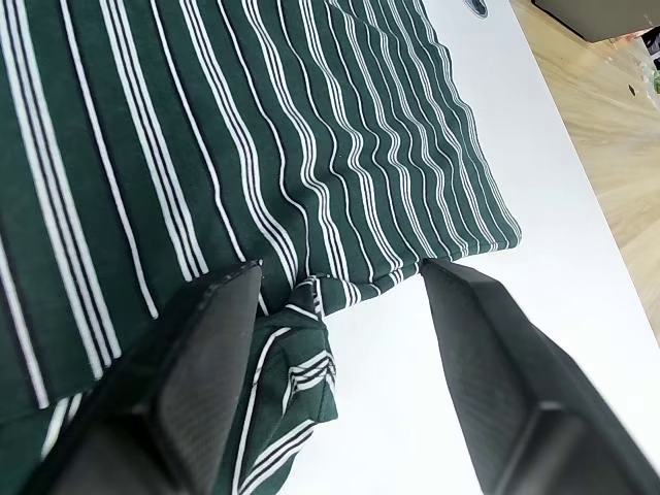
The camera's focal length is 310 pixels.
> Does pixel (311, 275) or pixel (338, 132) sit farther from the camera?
pixel (338, 132)
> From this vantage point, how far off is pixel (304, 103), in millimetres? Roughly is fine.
about 186 millimeters
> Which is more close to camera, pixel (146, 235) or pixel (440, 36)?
pixel (146, 235)
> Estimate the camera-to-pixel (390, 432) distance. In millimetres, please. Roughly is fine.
about 157 millimeters
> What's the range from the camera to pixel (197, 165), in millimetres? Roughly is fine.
about 138 millimeters
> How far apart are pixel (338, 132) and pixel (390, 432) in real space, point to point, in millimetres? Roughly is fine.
about 172 millimeters
